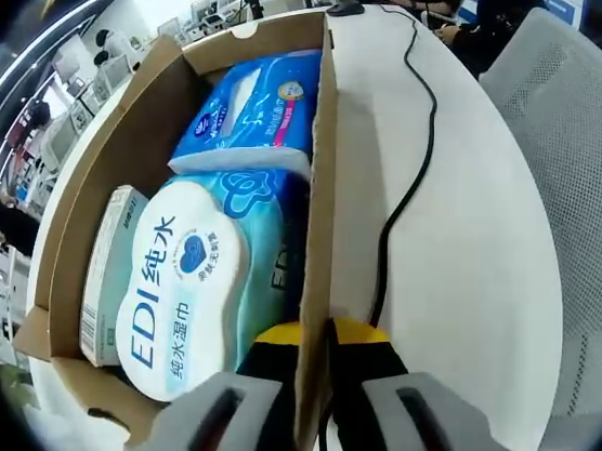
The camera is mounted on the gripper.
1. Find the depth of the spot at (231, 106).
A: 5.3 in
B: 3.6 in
A: 5.3 in
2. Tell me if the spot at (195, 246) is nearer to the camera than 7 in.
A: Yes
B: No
A: Yes
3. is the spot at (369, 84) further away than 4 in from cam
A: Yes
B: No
A: Yes
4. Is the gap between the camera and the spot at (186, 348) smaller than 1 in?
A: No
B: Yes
A: No
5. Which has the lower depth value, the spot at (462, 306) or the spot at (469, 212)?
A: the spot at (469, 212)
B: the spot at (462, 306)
B: the spot at (462, 306)
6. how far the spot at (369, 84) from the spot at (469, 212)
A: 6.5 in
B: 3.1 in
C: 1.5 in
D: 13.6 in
A: 6.5 in
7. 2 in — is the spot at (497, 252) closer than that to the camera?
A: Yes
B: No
B: No
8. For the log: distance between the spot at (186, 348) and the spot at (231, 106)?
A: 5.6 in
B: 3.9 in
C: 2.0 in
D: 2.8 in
A: 5.6 in
